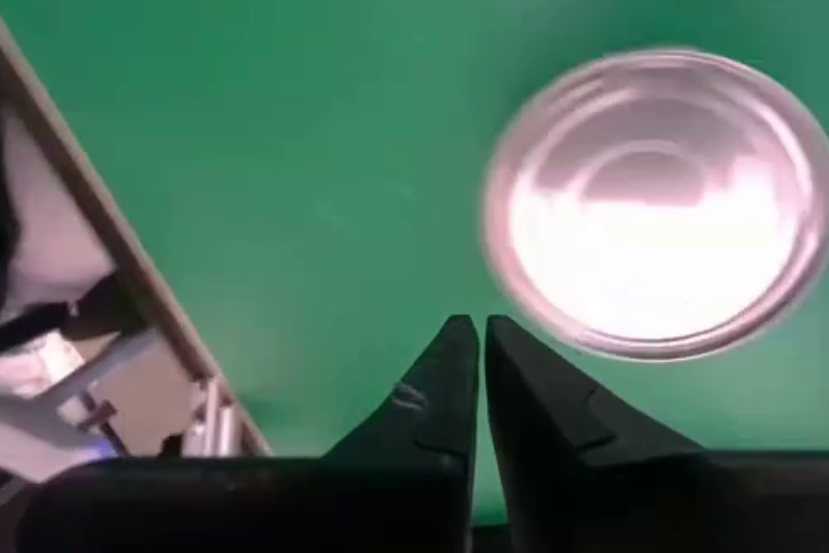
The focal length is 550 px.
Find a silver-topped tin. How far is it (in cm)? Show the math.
Location: (662, 203)
Opposite edges: (661, 51), (661, 361)
Span in pixels = 361 - 51 = 310 px
True span: about 8.5 cm
Distance = focal length * true span / span in pixels = 550 * 8.5 / 310 = 15.1 cm
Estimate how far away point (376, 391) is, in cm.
24.6
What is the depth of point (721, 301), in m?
0.146
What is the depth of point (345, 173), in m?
0.206
